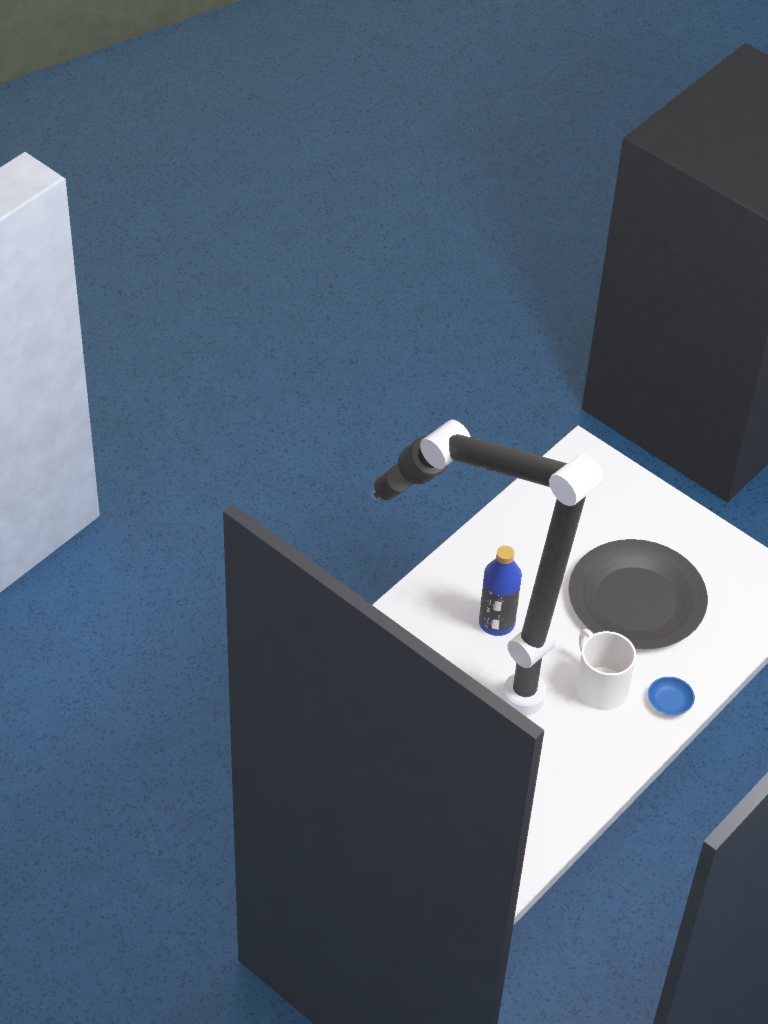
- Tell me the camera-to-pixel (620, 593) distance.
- roughly 3.84 metres
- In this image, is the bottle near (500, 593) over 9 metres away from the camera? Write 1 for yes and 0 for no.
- 0
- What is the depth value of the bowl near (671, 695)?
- roughly 3.70 metres
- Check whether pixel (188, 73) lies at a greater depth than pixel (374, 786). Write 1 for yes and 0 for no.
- 1
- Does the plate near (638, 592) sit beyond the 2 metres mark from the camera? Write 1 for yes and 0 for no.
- 1
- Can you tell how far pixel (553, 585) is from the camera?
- roughly 3.40 metres
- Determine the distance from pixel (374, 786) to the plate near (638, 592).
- roughly 0.69 metres
